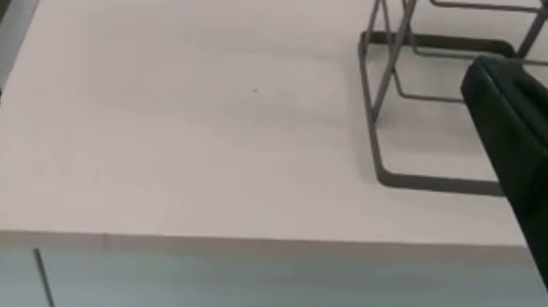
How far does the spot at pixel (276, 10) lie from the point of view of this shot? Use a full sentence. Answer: The distance from the camera to the spot at pixel (276, 10) is 515 mm.
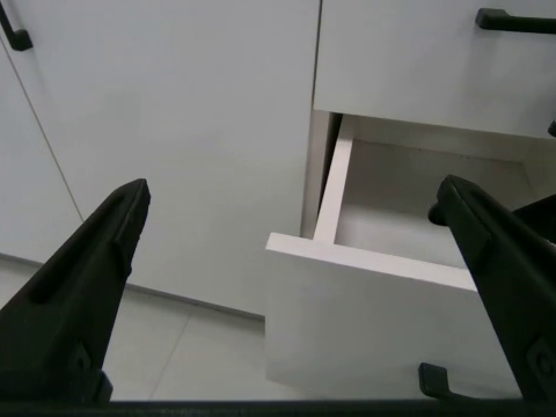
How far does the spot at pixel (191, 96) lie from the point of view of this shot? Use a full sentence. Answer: The distance from the camera to the spot at pixel (191, 96) is 448 mm.
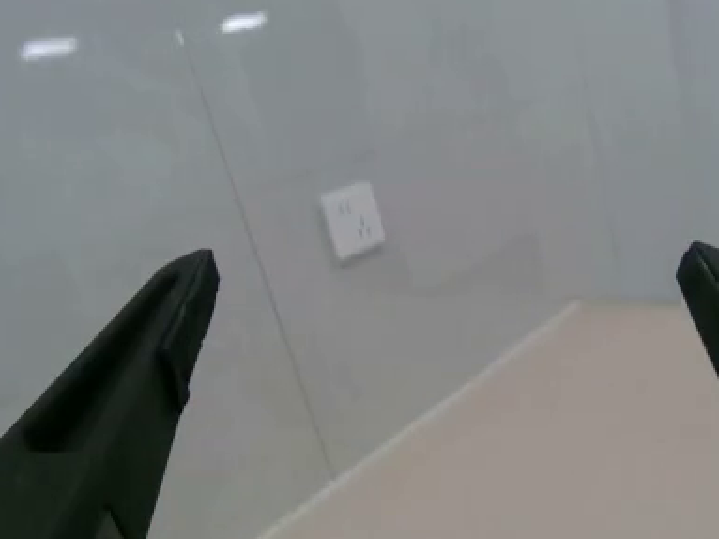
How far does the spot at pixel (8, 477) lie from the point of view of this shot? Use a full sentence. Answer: The distance from the camera to the spot at pixel (8, 477) is 77 mm.
